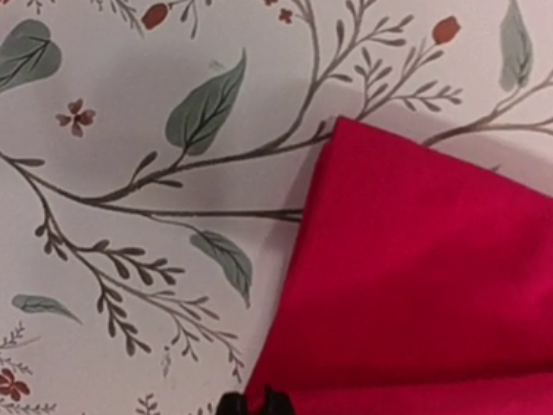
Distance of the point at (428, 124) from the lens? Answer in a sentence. It's roughly 142mm from the lens.
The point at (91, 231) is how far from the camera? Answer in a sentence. The camera is 146mm from the point at (91, 231).
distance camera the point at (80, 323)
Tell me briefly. About 153mm.
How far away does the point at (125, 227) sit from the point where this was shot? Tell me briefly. Maybe 146mm.
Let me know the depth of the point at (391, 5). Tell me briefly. Approximately 133mm.
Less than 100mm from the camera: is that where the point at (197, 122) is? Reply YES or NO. NO
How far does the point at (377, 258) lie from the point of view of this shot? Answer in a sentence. It's roughly 145mm from the lens.
